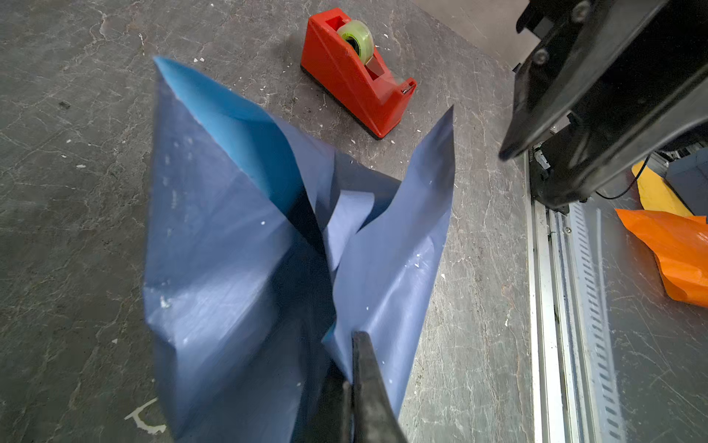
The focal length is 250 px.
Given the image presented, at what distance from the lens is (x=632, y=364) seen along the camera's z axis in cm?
32.6

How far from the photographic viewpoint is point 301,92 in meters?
0.331

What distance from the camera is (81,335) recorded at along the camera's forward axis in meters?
0.169

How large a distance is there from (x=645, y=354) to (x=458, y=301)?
0.304 m

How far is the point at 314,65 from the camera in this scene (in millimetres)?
330

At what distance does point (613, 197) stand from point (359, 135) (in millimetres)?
545

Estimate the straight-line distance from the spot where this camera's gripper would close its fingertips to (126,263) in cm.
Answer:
20.2

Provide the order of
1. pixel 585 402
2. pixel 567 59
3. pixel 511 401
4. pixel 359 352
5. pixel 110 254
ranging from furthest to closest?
pixel 585 402 > pixel 511 401 > pixel 110 254 > pixel 567 59 > pixel 359 352

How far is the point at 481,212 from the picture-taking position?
0.353m

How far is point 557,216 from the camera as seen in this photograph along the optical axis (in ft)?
1.339

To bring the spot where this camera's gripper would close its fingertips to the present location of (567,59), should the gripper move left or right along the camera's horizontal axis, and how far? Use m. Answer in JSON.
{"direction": "right", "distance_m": 0.088}

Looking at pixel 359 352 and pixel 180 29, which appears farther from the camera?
pixel 180 29

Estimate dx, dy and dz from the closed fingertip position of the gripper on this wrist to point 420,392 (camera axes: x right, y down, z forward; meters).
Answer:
(0.061, 0.103, 0.129)

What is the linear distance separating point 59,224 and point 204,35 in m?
0.257

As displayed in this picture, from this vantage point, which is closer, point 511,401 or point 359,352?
point 359,352

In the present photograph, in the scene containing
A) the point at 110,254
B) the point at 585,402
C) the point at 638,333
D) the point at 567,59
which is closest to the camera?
the point at 567,59

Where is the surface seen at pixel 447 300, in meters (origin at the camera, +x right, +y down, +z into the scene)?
(0.104, 0.092, 0.274)

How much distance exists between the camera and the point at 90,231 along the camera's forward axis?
0.635ft

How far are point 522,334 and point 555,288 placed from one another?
0.102 metres

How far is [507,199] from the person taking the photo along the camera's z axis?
0.385m

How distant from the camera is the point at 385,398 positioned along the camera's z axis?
0.064 meters

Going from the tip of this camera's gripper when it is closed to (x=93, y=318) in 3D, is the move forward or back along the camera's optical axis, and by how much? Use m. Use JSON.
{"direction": "forward", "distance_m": 0.079}

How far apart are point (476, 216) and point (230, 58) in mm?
379

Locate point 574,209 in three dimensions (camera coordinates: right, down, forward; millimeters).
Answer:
(391, -4, 436)

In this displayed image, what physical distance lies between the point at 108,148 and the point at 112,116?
3.6 cm

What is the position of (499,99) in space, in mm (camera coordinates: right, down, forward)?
(309, -221, 523)

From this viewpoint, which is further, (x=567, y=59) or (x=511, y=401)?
(x=511, y=401)
